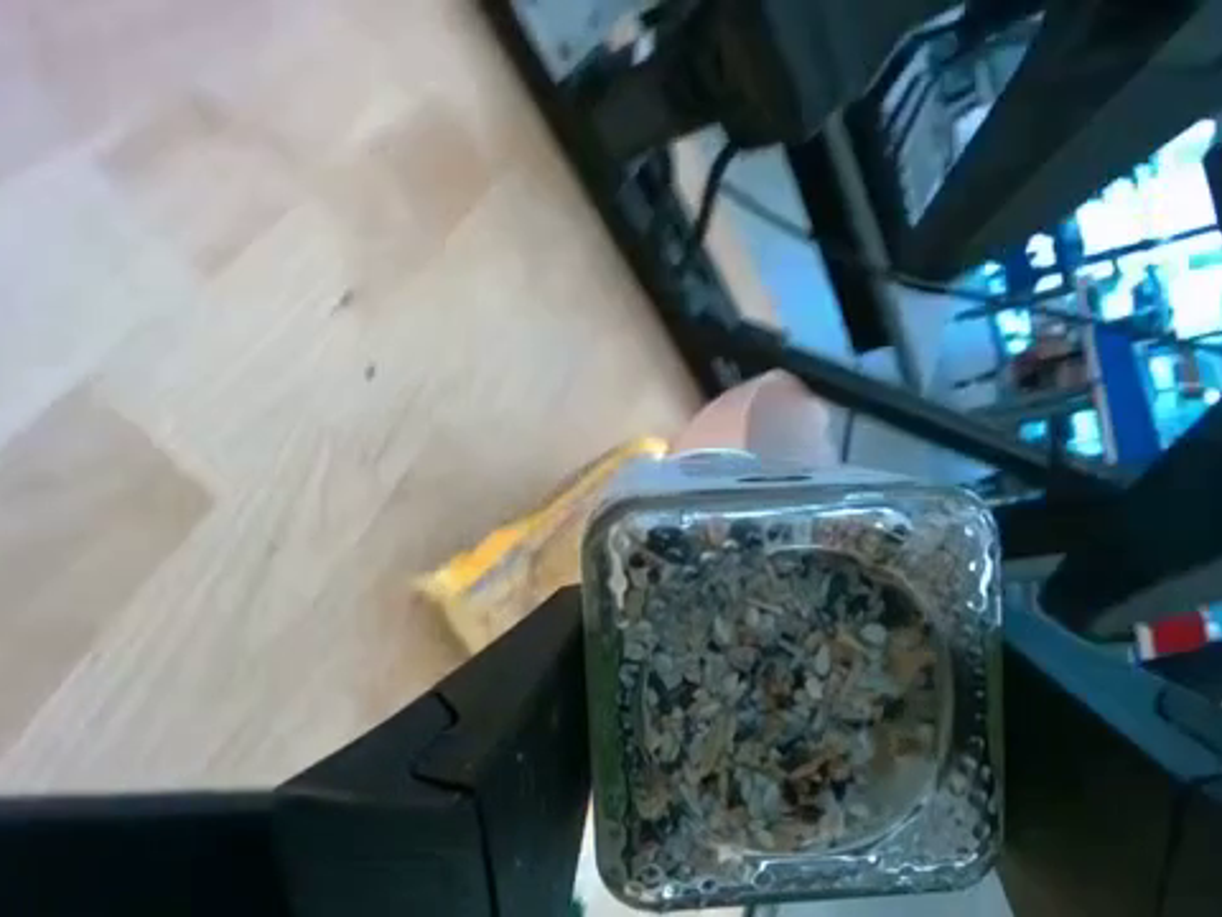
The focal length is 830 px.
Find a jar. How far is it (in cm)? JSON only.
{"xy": [795, 607], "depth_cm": 8.2}
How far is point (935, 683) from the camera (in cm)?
8.3
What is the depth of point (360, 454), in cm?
29.5
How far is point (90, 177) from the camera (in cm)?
23.0
